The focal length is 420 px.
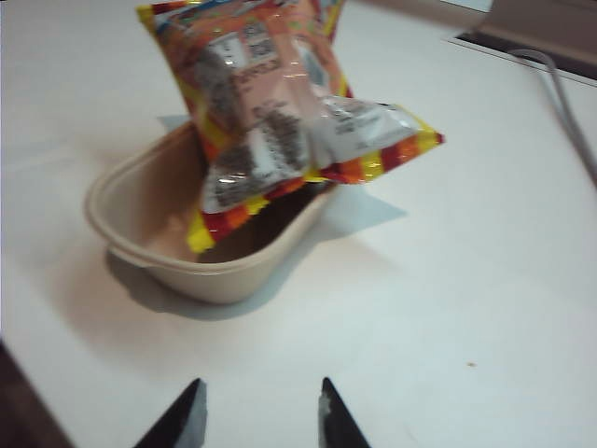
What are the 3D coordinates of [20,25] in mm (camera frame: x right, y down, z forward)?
(-351, -245, 525)

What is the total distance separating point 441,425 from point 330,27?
0.239 metres

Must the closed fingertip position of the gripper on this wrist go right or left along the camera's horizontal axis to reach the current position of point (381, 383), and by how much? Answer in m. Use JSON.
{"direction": "right", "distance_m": 0.045}

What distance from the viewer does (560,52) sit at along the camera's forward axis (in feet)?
1.767

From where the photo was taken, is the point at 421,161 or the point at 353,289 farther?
the point at 421,161

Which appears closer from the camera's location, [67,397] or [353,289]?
[67,397]

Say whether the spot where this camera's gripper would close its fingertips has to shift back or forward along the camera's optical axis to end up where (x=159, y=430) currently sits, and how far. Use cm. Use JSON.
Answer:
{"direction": "back", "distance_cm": 1.8}

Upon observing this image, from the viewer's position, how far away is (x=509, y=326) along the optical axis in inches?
8.89

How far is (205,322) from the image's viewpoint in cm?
21.9

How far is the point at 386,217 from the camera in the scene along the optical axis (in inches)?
11.31

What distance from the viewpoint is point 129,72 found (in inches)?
17.22

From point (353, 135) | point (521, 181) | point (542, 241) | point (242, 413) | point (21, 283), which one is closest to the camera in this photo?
point (242, 413)

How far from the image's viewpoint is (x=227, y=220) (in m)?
0.211

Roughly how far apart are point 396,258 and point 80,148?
0.254 metres

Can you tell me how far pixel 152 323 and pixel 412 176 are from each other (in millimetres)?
210

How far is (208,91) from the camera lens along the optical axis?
239 millimetres

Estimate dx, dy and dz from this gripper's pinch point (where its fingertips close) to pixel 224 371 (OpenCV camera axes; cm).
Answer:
(-2.8, 3.3, 10.4)

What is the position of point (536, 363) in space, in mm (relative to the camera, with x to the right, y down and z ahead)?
(115, 69, 210)

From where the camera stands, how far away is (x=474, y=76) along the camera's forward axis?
466 mm

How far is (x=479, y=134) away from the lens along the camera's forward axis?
373 millimetres

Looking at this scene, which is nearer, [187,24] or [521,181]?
[187,24]

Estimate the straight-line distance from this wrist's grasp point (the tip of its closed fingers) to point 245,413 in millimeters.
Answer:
102

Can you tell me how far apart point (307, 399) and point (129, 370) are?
0.084m

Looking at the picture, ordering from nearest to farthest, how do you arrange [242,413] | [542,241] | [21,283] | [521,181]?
1. [242,413]
2. [21,283]
3. [542,241]
4. [521,181]

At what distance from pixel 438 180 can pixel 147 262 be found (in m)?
0.222

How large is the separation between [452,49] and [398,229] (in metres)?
0.346

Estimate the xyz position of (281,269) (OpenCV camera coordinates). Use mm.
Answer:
(-13, 27, 248)
